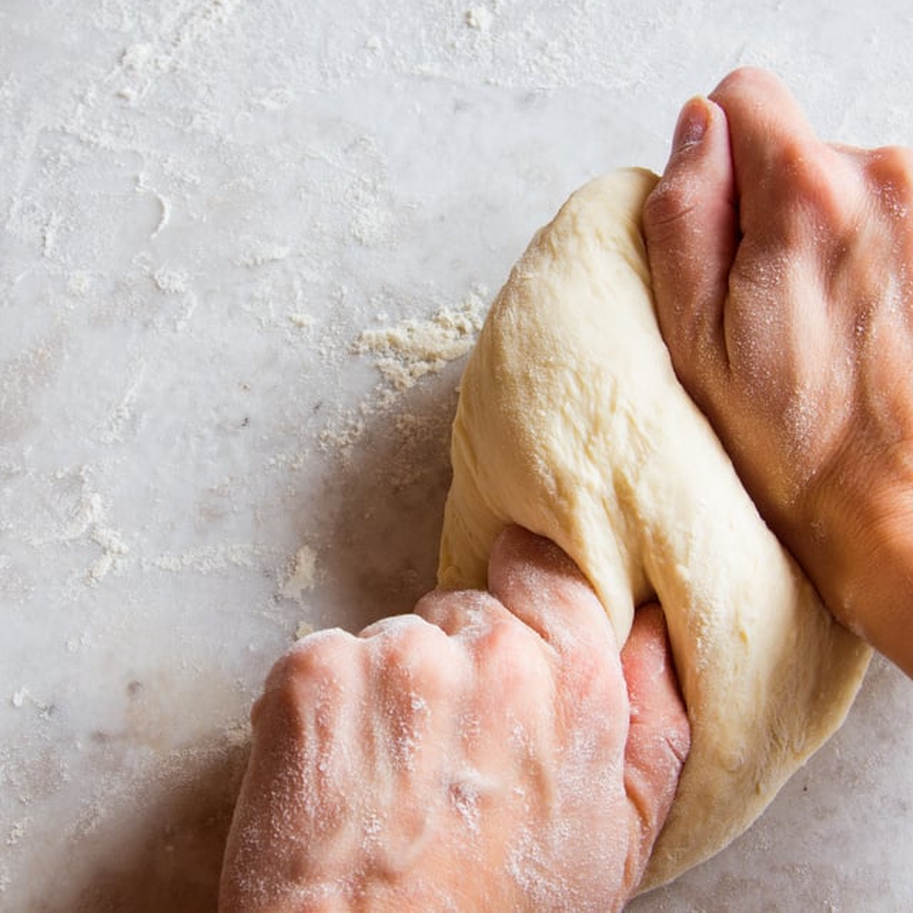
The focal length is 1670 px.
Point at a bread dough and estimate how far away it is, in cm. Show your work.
Position in the image: (651, 512)
Edges: (525, 256), (782, 781)
Apparent size = √((782 - 525)² + (781 - 256)²) = 585 px
Physical size ≈ 15.5 cm
Distance = focal length × physical size / apparent size = 1670 × 15.5 / 585 = 44.2 cm
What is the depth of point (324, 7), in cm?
58.0
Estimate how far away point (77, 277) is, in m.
0.55
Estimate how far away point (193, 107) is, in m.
0.57
